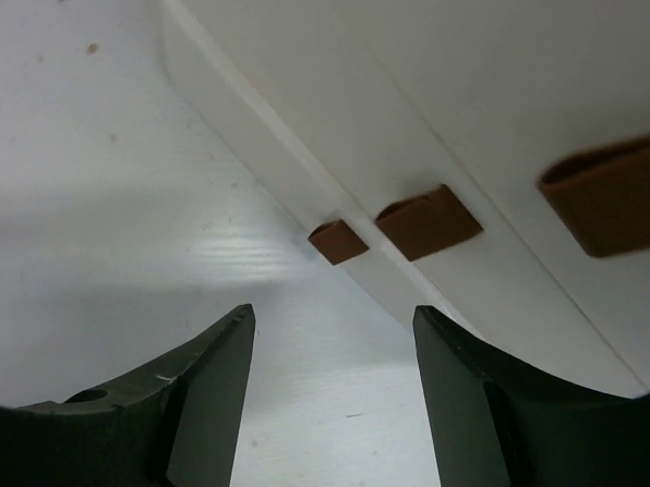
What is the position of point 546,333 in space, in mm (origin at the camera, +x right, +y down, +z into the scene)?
(82, 34, 155)

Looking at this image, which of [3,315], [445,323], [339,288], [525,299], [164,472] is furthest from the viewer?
[339,288]

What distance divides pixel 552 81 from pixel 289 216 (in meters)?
0.186

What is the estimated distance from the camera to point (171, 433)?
76mm

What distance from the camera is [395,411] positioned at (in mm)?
274

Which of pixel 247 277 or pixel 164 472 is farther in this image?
pixel 247 277

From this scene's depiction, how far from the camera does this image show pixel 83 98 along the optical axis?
0.222m

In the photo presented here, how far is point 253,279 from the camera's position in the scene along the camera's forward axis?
24.7cm

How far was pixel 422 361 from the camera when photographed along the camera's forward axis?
0.136 meters

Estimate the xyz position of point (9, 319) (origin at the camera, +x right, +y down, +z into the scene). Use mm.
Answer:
(-152, 37, 209)

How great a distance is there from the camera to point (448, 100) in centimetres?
10.5

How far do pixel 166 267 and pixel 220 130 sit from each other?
80 millimetres

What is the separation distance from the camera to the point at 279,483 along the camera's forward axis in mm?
248

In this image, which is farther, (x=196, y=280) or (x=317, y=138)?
(x=196, y=280)

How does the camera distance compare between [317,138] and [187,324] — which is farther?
[187,324]

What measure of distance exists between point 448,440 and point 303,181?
132 mm

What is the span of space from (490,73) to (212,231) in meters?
0.181

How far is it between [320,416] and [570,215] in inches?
8.25

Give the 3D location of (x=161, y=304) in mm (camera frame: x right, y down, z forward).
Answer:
(-87, 33, 231)

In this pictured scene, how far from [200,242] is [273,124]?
3.45 inches

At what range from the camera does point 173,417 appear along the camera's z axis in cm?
7.7

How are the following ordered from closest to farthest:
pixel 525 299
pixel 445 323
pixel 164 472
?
pixel 164 472 < pixel 445 323 < pixel 525 299

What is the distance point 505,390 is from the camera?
7.3 cm
